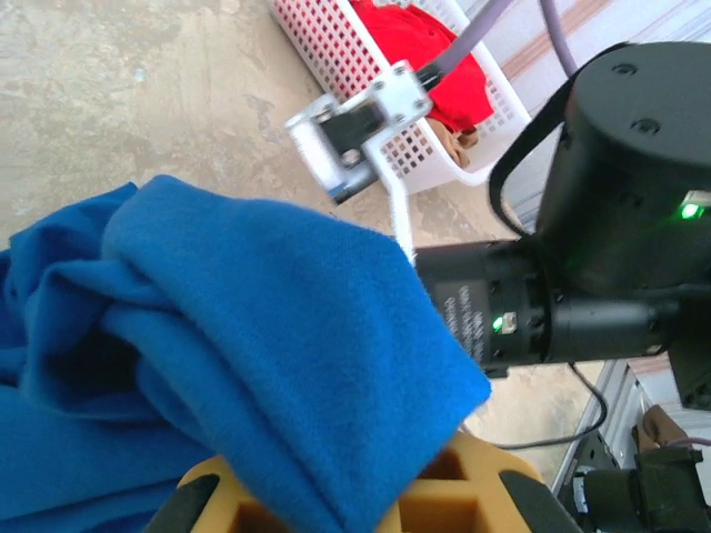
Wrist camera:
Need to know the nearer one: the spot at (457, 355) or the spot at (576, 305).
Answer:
spot at (457, 355)
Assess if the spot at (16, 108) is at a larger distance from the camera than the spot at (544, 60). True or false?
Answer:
false
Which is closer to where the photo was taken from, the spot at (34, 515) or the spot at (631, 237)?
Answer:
spot at (631, 237)
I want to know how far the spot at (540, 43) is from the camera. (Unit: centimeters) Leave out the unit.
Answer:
65
